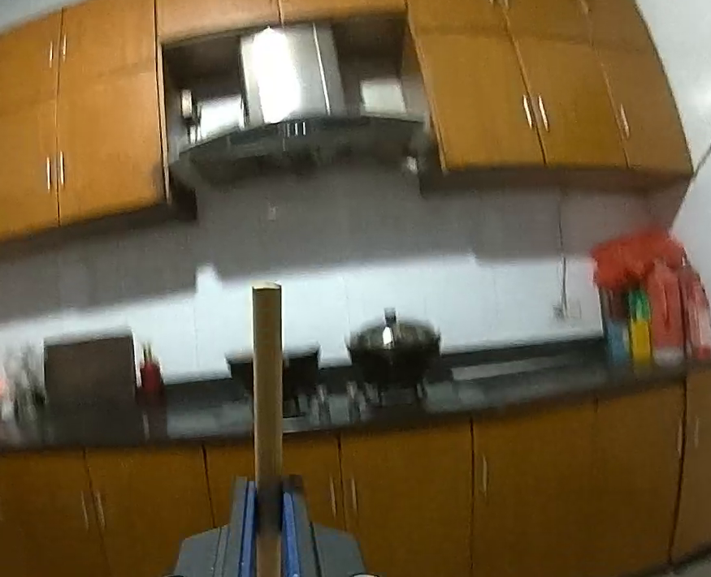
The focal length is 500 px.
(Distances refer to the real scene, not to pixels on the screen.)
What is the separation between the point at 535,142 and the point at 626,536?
4.546 ft

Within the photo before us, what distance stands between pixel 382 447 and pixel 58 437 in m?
1.015

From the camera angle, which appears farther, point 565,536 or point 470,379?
point 470,379

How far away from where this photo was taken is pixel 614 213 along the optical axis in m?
2.064

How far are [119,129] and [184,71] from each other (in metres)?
0.448

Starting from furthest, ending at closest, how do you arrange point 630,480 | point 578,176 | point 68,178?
point 578,176, point 68,178, point 630,480

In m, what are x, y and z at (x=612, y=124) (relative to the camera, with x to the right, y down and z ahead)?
(1.012, -0.662, 1.697)

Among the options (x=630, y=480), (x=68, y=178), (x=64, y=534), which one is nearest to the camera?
(x=64, y=534)

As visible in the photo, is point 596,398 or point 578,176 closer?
point 596,398

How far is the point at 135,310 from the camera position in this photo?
1.899 meters

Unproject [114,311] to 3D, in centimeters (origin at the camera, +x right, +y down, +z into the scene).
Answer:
(-98.4, 7.4, 189.4)

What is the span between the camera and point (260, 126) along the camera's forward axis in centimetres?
151.0

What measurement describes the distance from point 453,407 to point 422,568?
19.73 inches

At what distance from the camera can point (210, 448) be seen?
51.78 inches

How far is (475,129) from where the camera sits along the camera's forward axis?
1654mm

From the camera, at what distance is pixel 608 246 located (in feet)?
6.539

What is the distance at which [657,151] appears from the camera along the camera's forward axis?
5.599 ft

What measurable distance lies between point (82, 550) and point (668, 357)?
2.176 m

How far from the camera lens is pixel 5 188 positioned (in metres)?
1.534

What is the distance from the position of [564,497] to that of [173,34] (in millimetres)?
2073

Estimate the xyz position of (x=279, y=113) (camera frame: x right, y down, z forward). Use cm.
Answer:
(-24.6, -62.2, 167.3)

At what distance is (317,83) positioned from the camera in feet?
5.551

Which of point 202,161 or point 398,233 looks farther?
point 398,233
